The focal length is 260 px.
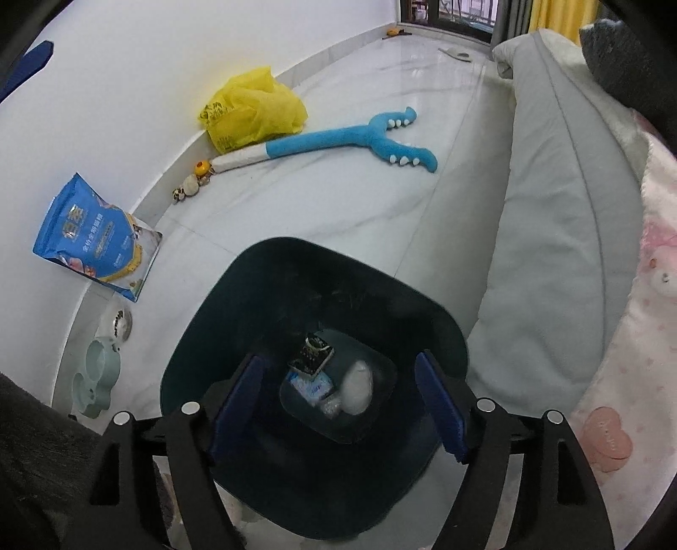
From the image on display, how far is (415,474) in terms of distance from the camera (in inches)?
5.85

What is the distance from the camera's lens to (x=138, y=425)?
0.060 metres

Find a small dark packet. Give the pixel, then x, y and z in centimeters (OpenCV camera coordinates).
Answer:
(313, 356), at (-4.2, 11.9, 43.0)

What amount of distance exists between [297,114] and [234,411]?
0.790m

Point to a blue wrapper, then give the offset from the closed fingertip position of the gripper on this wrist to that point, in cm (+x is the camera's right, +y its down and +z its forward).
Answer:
(311, 387), offset (-4.6, 13.5, 28.7)

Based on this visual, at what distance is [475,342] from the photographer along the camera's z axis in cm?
21.1

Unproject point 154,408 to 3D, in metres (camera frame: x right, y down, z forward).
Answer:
(-0.443, 0.295, 0.459)

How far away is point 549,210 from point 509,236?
94 mm

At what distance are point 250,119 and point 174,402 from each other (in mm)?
701

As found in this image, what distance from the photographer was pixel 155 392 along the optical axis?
1.548 ft

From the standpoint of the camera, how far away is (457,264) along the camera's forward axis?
0.492 meters

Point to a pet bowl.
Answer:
(95, 377)

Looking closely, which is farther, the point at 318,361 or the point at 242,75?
the point at 242,75

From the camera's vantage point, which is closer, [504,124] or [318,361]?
[318,361]

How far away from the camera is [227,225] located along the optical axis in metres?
0.599

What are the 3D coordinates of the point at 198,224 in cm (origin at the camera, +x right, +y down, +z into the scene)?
(-37.6, -16.5, 61.6)

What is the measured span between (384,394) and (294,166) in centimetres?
58.8

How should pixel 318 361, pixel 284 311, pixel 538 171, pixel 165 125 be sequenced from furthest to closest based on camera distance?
pixel 165 125, pixel 318 361, pixel 284 311, pixel 538 171

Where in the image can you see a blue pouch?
[97, 241]

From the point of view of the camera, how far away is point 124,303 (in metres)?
0.568

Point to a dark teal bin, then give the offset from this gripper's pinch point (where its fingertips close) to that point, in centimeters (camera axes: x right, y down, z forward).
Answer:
(262,271), offset (-7.5, -5.1, 11.9)

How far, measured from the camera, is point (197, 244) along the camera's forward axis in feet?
1.942

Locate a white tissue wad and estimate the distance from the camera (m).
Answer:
[358, 387], 0.407 m
